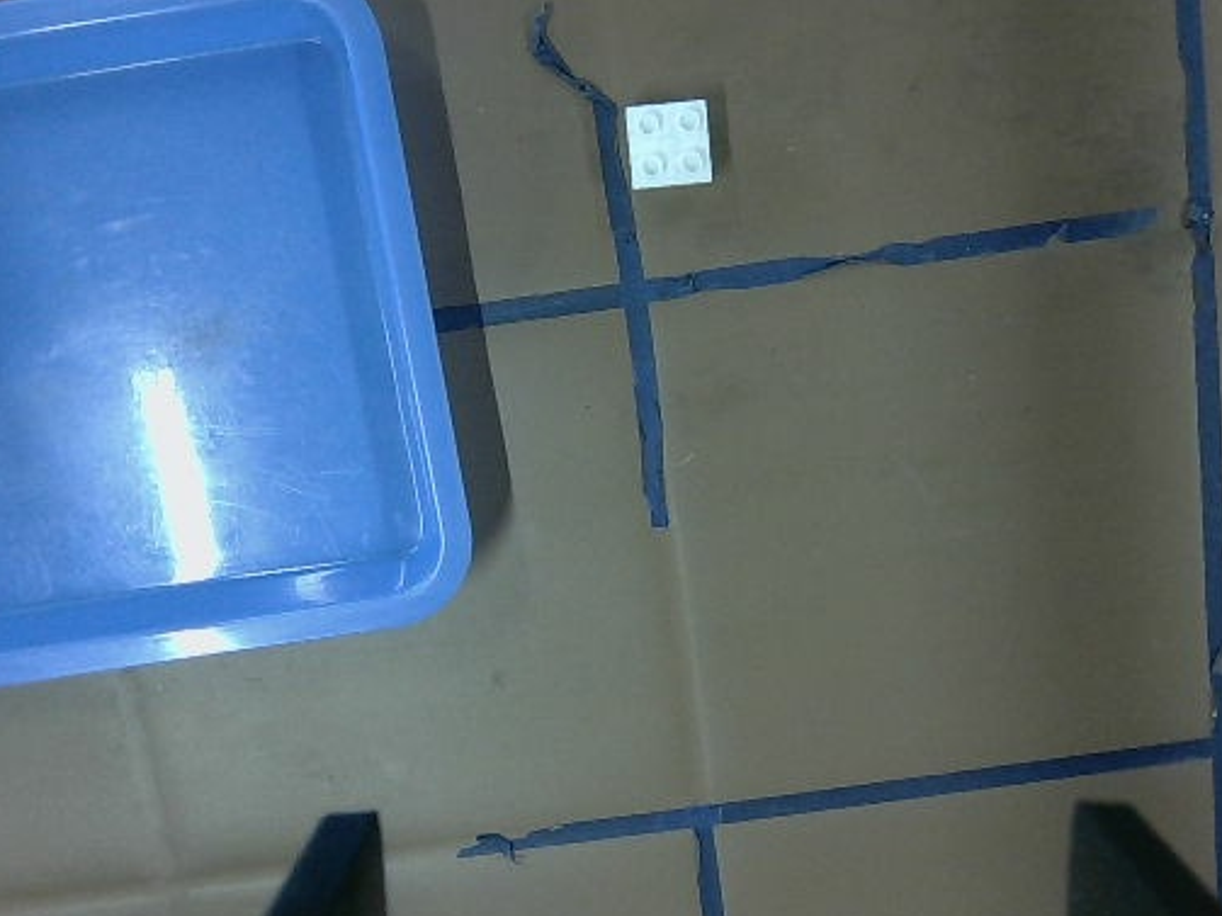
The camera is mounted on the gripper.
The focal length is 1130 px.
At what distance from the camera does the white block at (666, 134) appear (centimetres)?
44.0 cm

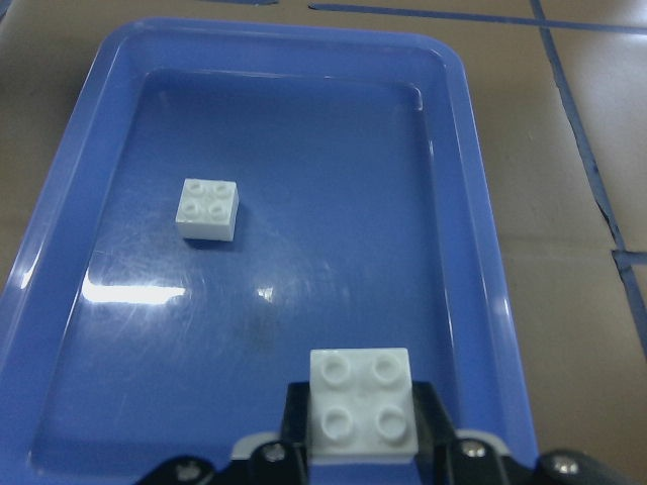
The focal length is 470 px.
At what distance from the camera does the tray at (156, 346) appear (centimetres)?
25.6 cm

